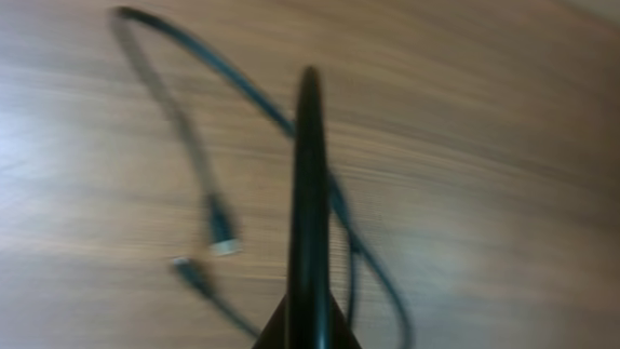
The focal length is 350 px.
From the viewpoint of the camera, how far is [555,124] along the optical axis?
432 millimetres

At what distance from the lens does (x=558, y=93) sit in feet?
1.44

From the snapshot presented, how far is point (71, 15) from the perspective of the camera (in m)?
0.27

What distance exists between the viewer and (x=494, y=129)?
1.309 ft

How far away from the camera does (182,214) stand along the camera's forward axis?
0.941 feet

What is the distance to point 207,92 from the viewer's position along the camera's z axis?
30.1 cm

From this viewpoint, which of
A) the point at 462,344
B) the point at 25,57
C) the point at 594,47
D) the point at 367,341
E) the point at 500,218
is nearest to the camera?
the point at 25,57

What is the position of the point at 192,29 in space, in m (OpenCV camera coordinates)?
(-0.101, -0.124, 0.302)

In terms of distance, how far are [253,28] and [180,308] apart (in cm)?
24.9

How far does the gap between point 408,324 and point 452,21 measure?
33.2 centimetres

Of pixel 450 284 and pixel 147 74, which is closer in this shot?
pixel 147 74

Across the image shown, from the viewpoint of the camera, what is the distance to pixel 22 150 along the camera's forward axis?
10.06 inches

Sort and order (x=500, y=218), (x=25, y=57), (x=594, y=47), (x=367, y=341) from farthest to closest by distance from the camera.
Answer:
1. (x=594, y=47)
2. (x=500, y=218)
3. (x=367, y=341)
4. (x=25, y=57)

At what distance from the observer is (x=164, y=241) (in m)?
0.28

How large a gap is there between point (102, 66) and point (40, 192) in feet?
0.35

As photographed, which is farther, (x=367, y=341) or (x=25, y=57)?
(x=367, y=341)

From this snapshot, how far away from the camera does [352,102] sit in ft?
1.13

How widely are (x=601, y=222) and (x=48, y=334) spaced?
1.973 feet

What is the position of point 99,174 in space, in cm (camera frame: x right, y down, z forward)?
(-16.3, 0.0, 27.0)

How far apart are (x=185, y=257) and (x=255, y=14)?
8.77 inches

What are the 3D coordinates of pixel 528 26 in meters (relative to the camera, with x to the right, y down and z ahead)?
(0.272, -0.184, 0.430)

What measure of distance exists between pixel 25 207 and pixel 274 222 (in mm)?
186

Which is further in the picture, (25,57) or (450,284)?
(450,284)
